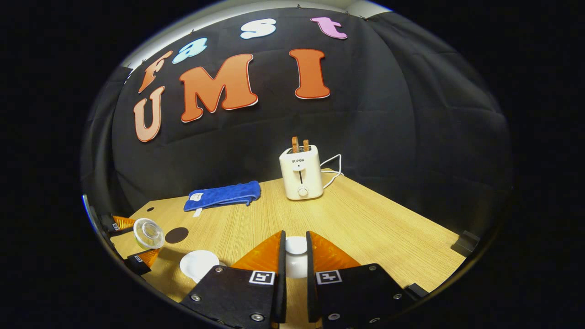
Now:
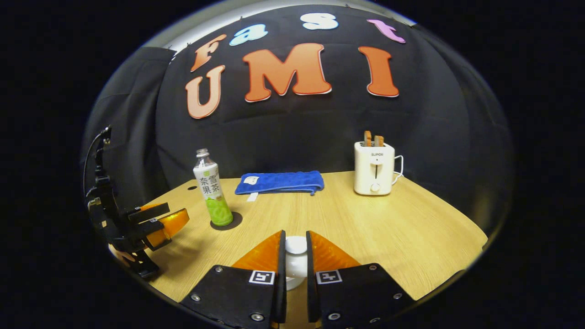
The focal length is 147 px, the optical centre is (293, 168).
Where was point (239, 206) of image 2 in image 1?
[187, 221]
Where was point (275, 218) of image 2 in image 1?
[213, 230]
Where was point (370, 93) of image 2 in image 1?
[298, 98]
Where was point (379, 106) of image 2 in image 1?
[310, 109]
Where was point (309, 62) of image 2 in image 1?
[237, 75]
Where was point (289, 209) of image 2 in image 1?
[225, 220]
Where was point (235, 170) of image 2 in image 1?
[184, 188]
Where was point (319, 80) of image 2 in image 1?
[246, 92]
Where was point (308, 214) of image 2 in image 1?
[240, 224]
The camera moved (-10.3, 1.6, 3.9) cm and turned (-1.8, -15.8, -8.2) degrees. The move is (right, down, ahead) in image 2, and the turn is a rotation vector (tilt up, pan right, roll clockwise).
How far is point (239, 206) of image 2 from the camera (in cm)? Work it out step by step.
Same point in image 1: (187, 221)
Lens distortion: too large to triangulate
Estimated depth ≈ 42.9 cm
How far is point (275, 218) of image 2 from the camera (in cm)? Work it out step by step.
Same point in image 1: (213, 230)
Lens distortion: too large to triangulate
Estimated depth ≈ 35.3 cm
